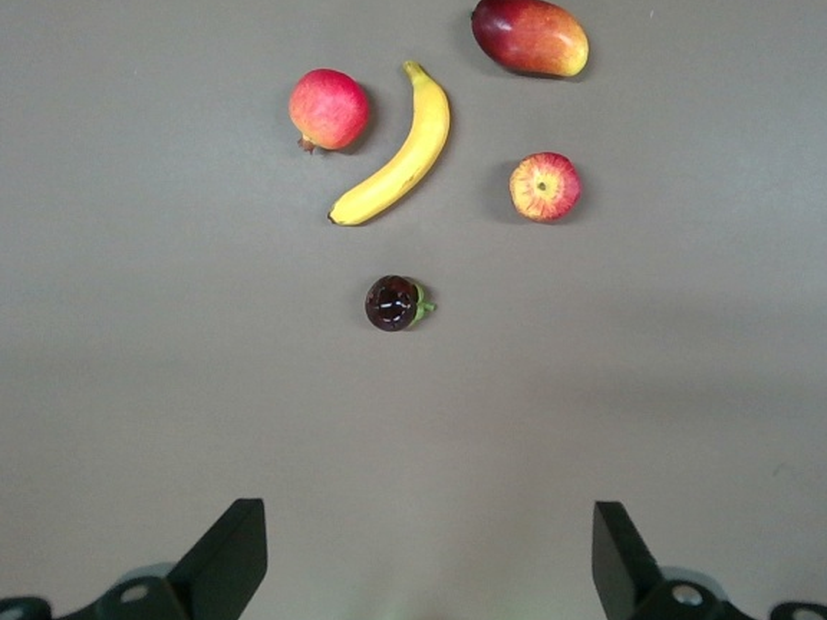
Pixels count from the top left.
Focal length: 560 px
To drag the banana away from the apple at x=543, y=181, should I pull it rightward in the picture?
no
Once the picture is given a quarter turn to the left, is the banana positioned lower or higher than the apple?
lower
